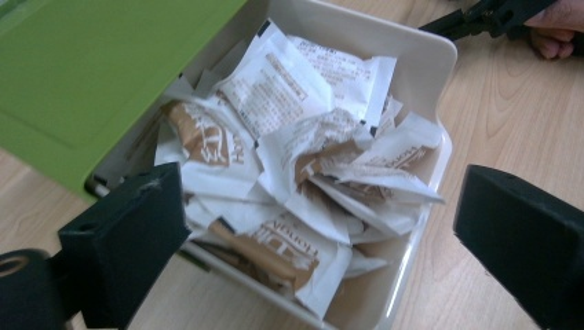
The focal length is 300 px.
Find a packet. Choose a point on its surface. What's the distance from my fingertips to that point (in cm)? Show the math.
Where the fingertips would meet: at (317, 185), depth ≈ 11.4 cm
Packet: at (276, 91), depth ≈ 15.7 cm
Ahead = object depth - fingertip depth = 15.7 - 11.4 = 4.3 cm
Right of the fingertips ≈ -1.8 cm
Down from the fingertips ≈ -4.6 cm
Total distance = √(ahead² + right² + down²) = √(4.3² + (-1.8)² + (-4.6)²) = 6.5 cm
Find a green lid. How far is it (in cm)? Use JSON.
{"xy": [95, 52], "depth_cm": 13.2}
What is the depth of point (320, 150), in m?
0.127
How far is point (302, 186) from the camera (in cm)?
13.4
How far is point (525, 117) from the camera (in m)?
0.245
